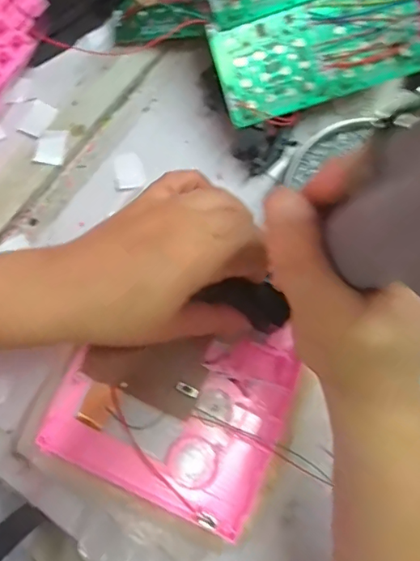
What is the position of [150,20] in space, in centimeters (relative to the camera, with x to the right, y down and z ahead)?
(-4.6, -20.3, 37.4)

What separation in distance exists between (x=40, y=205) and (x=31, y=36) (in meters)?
0.12

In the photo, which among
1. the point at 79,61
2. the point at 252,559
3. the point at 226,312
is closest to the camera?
the point at 226,312

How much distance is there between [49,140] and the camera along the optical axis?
369 mm

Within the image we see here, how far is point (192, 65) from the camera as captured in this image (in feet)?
1.31

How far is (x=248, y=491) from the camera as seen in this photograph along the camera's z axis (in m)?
0.31

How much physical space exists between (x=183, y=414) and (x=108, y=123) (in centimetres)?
22.9

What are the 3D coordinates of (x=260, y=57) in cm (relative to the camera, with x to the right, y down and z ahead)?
(3.6, -15.9, 34.7)

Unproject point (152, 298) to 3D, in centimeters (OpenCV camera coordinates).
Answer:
(-3.0, 0.9, 25.7)

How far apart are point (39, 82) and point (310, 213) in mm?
294

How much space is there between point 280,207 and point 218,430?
187mm

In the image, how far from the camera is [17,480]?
0.34m

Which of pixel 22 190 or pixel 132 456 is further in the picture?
pixel 22 190

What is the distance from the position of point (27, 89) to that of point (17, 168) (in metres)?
0.07

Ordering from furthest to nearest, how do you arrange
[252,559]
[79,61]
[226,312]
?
[79,61] > [252,559] > [226,312]

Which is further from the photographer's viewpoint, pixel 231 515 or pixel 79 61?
pixel 79 61

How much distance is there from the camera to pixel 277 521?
14.01 inches

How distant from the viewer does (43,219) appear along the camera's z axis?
1.230 ft

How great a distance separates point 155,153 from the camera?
0.39 meters

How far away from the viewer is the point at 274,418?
1.060 feet

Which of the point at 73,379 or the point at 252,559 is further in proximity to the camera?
the point at 252,559

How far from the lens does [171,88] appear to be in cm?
39.5

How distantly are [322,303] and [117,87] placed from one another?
0.29 m
